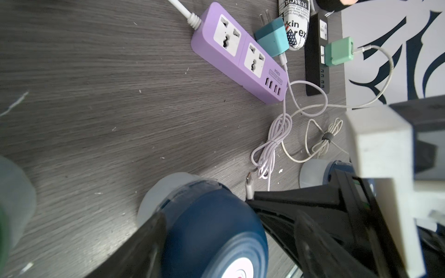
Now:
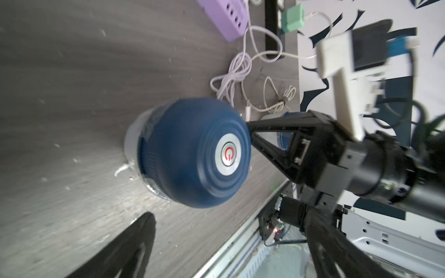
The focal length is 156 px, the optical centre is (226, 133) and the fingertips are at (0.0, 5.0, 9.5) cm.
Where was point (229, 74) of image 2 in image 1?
[269, 143]
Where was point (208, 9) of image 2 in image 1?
[247, 87]
